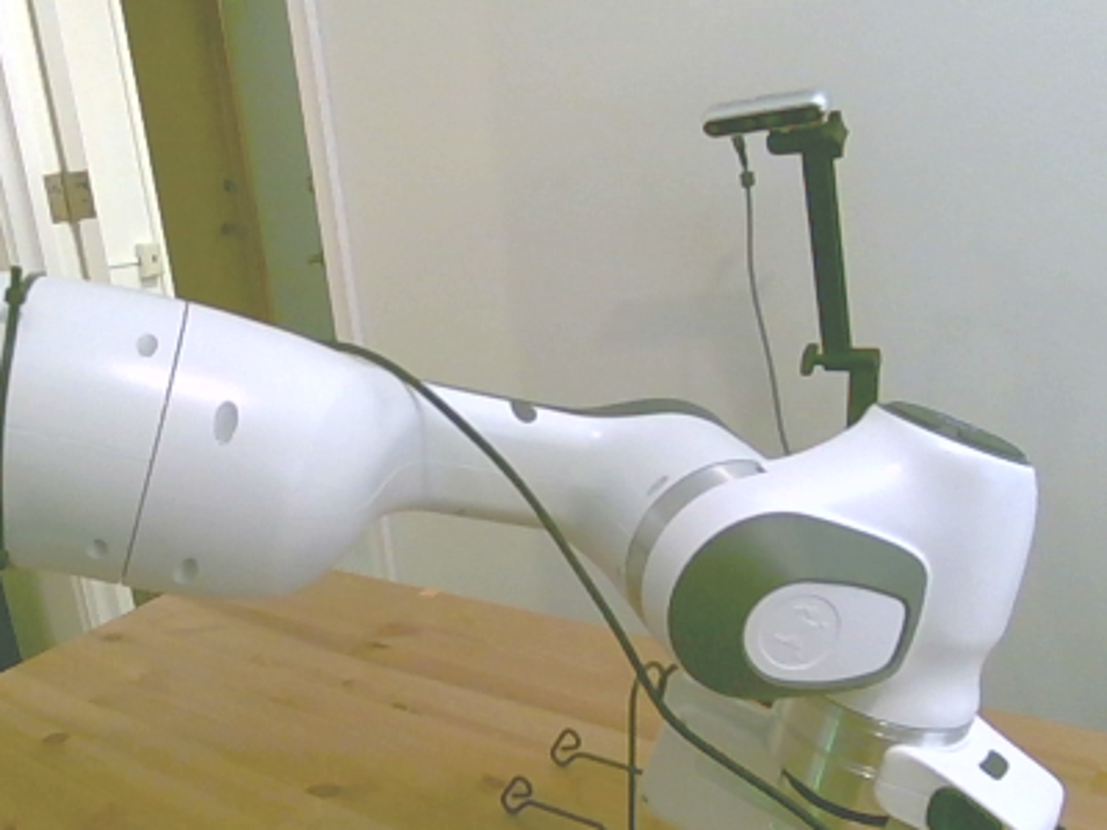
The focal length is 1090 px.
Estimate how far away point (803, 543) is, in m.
0.43
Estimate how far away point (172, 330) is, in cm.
37.9
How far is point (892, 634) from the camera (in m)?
0.44
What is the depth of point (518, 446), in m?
0.52
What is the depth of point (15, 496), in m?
0.36
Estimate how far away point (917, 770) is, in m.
0.48
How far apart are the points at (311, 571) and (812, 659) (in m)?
0.20
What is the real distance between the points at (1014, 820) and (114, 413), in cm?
40.5
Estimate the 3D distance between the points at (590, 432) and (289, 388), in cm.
20.5
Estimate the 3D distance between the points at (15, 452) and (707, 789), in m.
0.40
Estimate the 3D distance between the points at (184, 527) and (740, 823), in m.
0.35
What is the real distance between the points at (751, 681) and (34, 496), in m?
0.28
